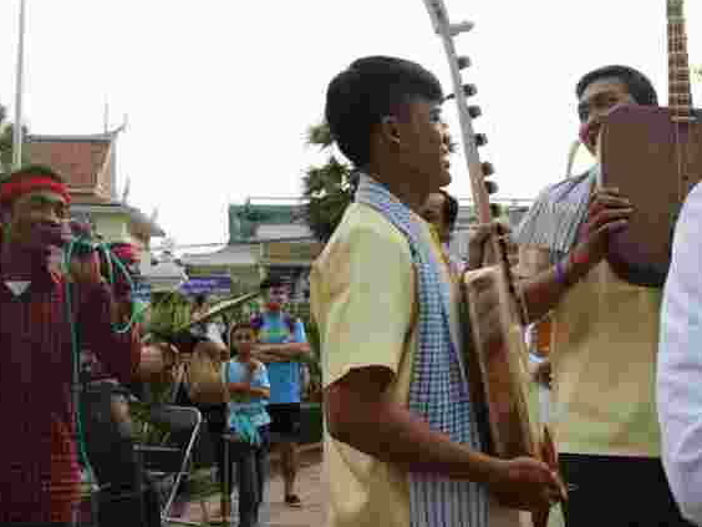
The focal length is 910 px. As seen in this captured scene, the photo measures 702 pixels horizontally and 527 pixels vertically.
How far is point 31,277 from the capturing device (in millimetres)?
2998

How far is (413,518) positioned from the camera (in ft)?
5.50

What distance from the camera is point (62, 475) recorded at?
283 cm

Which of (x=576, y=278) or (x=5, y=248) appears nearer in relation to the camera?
(x=576, y=278)

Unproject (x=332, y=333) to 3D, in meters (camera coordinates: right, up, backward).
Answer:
(-0.03, -0.13, -1.72)

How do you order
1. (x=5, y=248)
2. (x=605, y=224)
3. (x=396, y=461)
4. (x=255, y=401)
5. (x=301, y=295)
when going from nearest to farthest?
1. (x=396, y=461)
2. (x=605, y=224)
3. (x=5, y=248)
4. (x=255, y=401)
5. (x=301, y=295)

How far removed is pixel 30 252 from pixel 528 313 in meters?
1.63

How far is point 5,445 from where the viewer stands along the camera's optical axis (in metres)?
2.75

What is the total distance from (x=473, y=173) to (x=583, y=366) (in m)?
0.66

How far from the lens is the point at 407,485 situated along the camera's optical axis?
1703mm

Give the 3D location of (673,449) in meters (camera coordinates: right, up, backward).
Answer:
(0.33, -0.19, -0.93)

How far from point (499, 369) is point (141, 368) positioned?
2243 mm

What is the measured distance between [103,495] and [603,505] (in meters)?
3.08

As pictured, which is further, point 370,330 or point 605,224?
point 605,224

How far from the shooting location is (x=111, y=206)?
3714cm

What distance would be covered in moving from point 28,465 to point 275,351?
545 cm

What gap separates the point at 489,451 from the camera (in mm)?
1790

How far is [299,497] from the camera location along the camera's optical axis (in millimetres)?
9003

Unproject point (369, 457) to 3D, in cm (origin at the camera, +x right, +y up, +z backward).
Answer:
(4, -37, -173)

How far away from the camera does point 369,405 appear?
1648 mm

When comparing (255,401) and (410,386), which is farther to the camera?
(255,401)

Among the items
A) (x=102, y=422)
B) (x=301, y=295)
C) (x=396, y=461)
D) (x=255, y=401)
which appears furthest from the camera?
(x=301, y=295)

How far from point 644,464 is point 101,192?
40063mm
